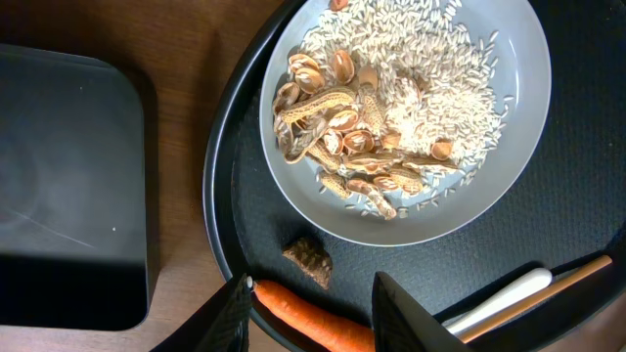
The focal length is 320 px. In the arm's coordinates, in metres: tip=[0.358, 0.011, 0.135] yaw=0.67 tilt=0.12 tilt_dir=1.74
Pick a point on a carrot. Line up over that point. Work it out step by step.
Carrot: at (329, 329)
Spot straight below the gripper: (301, 159)
Error right in the picture: about 0.023 m
Error up in the picture: about -0.145 m
Picture right, in the arm's axes = (cos(yaw), sin(yaw)) = (cos(0.67), sin(0.67)) = (0.784, 0.621)
Picture up, in the arm's axes = (-sin(yaw), cos(yaw)) = (-0.621, 0.784)
Move = error right * picture right + error up * picture up = 0.023 * (0.784, 0.621) + (-0.145) * (-0.621, 0.784) = (0.108, -0.099) m
Target = tip + move = (0.358, 0.011) + (0.108, -0.099) = (0.466, -0.088) m
Length of the move = sqrt(0.108^2 + (-0.099)^2) = 0.147 m
Already lined up (within 0.02 m)? 0.147 >= 0.02, so no
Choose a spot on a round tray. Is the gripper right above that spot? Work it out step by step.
Round tray: at (553, 224)
Spot straight below the gripper: (301, 159)
Error right in the picture: about 0.210 m
Error up in the picture: about -0.062 m
Picture right, in the arm's axes = (cos(yaw), sin(yaw)) = (cos(0.67), sin(0.67)) = (0.784, 0.621)
Picture up, in the arm's axes = (-sin(yaw), cos(yaw)) = (-0.621, 0.784)
Move = error right * picture right + error up * picture up = 0.210 * (0.784, 0.621) + (-0.062) * (-0.621, 0.784) = (0.203, 0.082) m
Target = tip + move = (0.358, 0.011) + (0.203, 0.082) = (0.561, 0.093) m
Length of the move = sqrt(0.203^2 + 0.082^2) = 0.219 m
Lined up (within 0.02 m)? 0.219 >= 0.02, so no
